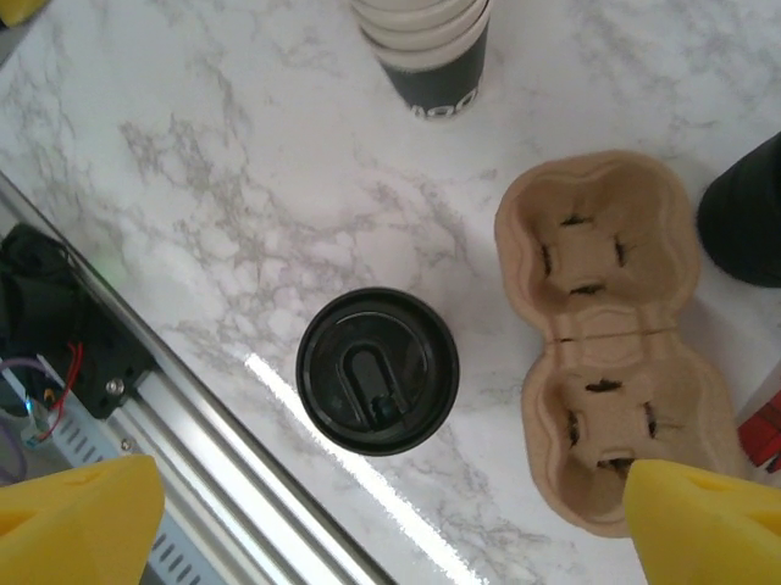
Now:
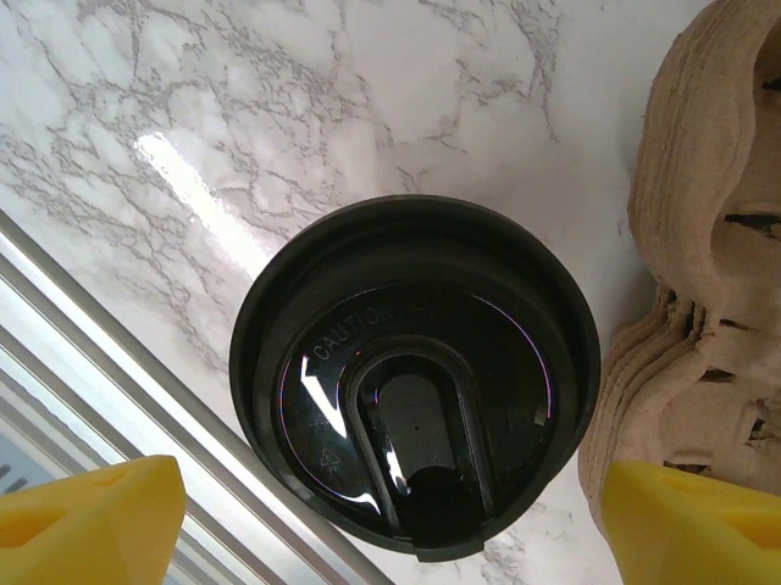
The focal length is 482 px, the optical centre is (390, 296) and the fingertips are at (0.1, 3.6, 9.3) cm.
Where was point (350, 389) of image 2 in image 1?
[339, 363]
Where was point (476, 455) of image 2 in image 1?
[396, 383]
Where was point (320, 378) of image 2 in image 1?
[328, 362]
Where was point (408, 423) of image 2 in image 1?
[366, 374]
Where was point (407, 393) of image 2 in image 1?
[364, 360]
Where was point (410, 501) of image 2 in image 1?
[373, 413]
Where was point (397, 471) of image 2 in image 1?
[365, 398]
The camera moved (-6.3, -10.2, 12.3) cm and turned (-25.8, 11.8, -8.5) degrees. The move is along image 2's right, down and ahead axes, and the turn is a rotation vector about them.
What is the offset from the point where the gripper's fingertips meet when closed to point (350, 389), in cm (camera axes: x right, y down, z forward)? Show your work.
Same point in image 1: (339, 363)
Lens distortion: small
Corrected for the turn = (339, 363) rotated by (25.8, -11.8, 8.5) degrees = (236, 121)
Disparity in y = 121 − 389 = -268 px
Pixels from centre = 121 − 296 = -175 px
Depth = (focal length × move down − pixels from centre × move ahead) / disparity = (482 × (-10.2) − (-175) × 12.3) / (-268) = (-4916.4 − (-2152.5)) / (-268) = -2763.9 / (-268) = 10.3 cm
Right of the camera = (x − centre x) × depth / focal length = (350 − 390) × 10.3 / 482 = -0.9 cm
Down from the camera = (y − centre y) × depth / focal length = (389 − 296) × 10.3 / 482 = 2.0 cm
Offset = (right, down, depth) − fingertips = (-0.9, 2.0, 10.3) − (0.1, 3.6, 9.3) = (-1.0, -1.6, 1.0) cm
Between the fingers? no
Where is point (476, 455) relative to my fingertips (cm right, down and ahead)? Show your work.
Same point in image 1: (396, 383)
Lens distortion: small
Corrected for the turn = (396, 383) rotated by (25.8, -11.8, 8.5) degrees = (296, 153)
Disparity in y = 153 − 455 = -302 px
Pixels from centre = 153 − 296 = -143 px
Depth = (focal length × move down − pixels from centre × move ahead) / disparity = (482 × (-10.2) − (-143) × 12.3) / (-302) = (-4916.4 − (-1758.9)) / (-302) = -3157.5 / (-302) = 10.5 cm
Right of the camera = (x − centre x) × depth / focal length = (476 − 390) × 10.5 / 482 = 1.9 cm
Down from the camera = (y − centre y) × depth / focal length = (455 − 296) × 10.5 / 482 = 3.5 cm
Offset = (right, down, depth) − fingertips = (1.9, 3.5, 10.5) − (0.1, 3.6, 9.3) = (1.8, -0.1, 1.2) cm
Between the fingers? maybe
